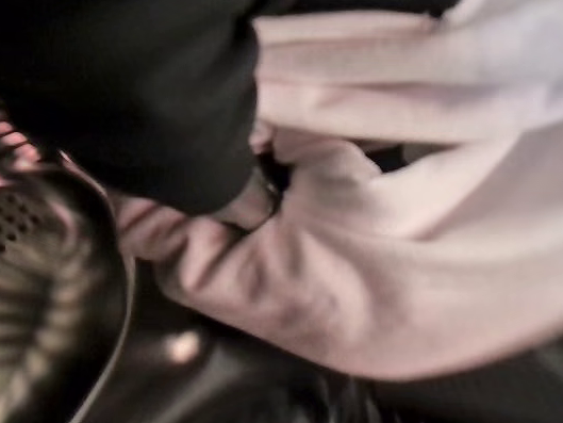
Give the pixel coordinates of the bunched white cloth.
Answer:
[381, 248]

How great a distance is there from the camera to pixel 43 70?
84mm

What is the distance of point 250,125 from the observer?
3.42 inches

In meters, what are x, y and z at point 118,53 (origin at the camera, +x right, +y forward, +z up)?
(-0.038, 0.080, 0.036)

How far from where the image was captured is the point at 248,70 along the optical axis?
77 millimetres

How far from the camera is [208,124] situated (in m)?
0.079

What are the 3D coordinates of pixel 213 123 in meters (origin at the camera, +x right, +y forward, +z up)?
(-0.015, 0.077, 0.020)

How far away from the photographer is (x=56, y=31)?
7.7 centimetres

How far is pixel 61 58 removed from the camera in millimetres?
81

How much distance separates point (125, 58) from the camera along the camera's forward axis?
0.081 m

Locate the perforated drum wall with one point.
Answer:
(6, 229)

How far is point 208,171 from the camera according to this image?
86 millimetres
